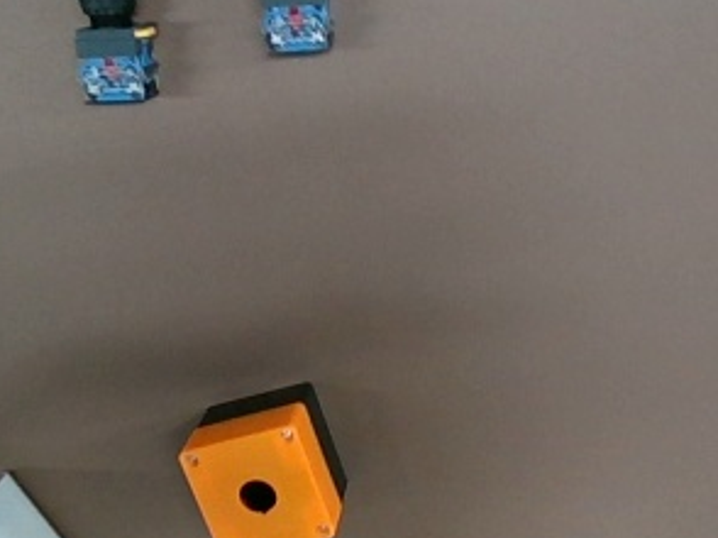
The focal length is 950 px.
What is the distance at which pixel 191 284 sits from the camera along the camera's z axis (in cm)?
59.7

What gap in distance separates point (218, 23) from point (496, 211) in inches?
7.49

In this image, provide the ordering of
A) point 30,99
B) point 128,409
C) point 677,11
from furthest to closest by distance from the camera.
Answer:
point 128,409, point 30,99, point 677,11

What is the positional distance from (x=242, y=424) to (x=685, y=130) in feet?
1.02

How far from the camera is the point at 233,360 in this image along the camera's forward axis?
0.61 meters

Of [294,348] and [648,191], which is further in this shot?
[294,348]

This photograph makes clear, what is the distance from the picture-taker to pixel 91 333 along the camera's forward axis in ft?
2.02

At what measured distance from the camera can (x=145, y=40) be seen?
538mm

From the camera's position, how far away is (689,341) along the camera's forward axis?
570 millimetres

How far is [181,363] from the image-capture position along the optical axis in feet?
2.01

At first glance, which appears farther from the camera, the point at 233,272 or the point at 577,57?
the point at 233,272

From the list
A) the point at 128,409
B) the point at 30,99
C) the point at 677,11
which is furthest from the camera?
the point at 128,409

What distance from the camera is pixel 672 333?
1.873ft

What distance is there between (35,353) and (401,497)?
250 millimetres

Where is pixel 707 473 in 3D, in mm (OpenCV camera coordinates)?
(230, 135, 596)

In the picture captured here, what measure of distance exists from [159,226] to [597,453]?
0.31 metres

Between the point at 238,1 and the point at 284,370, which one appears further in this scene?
the point at 284,370

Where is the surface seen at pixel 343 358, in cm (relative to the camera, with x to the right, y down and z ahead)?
(-0.8, 5.6, 60.0)

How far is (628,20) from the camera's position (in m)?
0.52

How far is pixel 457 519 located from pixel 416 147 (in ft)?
0.82

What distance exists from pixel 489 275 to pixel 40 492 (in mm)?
332

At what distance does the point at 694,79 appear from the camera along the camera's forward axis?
1.720ft

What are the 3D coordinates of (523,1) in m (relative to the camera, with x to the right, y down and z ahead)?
(0.092, -0.149, 0.524)
